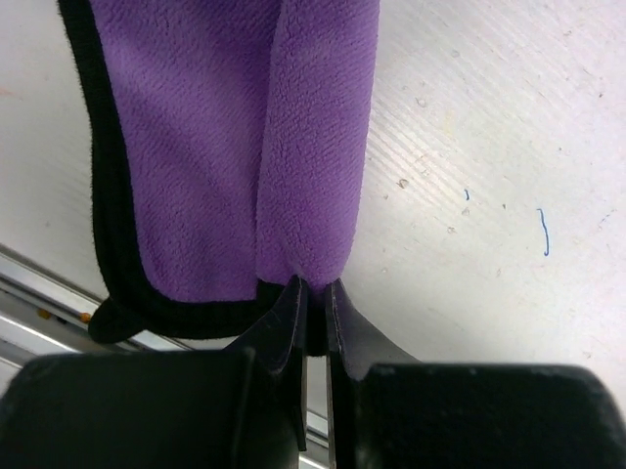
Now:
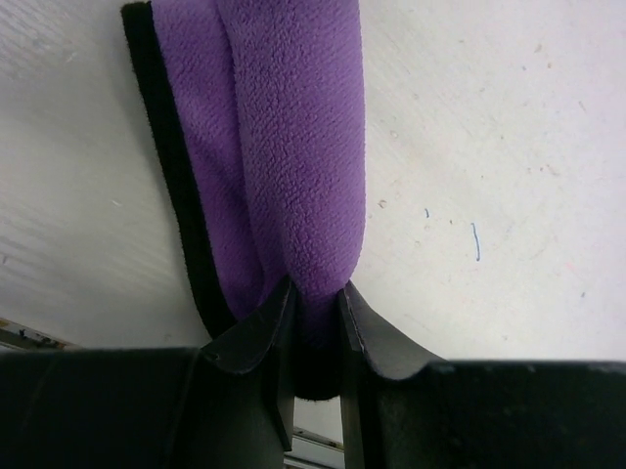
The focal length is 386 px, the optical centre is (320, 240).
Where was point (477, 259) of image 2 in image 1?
[546, 253]
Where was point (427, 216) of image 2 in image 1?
[468, 198]
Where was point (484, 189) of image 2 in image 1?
[563, 165]
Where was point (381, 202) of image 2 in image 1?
[402, 181]
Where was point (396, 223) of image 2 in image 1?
[422, 205]
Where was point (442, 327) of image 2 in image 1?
[485, 330]
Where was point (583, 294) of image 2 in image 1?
out of view
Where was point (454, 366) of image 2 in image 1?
on the gripper
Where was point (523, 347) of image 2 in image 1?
[621, 372]
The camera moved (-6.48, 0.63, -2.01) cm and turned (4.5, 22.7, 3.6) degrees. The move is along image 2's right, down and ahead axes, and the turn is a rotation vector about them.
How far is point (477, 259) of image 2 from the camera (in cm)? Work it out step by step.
Match in image 1: (546, 253)
Lens distortion: small
Corrected for the turn = (546, 253) rotated by (-4.5, -22.7, -3.6) degrees = (374, 272)
Shift in x = 374 - 477 = -103 px
Pixels from centre = 374 - 320 = 54 px
Depth = (focal length × move right - pixels from centre × move ahead) / shift = (386 × (-6.48) - 54 × (-2.01)) / (-103) = (-2501.28 - (-108.54)) / (-103) = -2392.74 / (-103) = 23.2 cm
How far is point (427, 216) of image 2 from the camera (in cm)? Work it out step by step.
Match in image 1: (468, 198)
Lens distortion: small
Corrected for the turn = (468, 198) rotated by (-4.5, -22.7, -3.6) degrees = (306, 227)
Shift in x = 306 - 427 = -121 px
Pixels from centre = 306 - 320 = -14 px
Depth = (focal length × move right - pixels from centre × move ahead) / shift = (386 × (-6.48) - (-14) × (-2.01)) / (-121) = (-2501.28 - 28.14) / (-121) = -2529.42 / (-121) = 20.9 cm
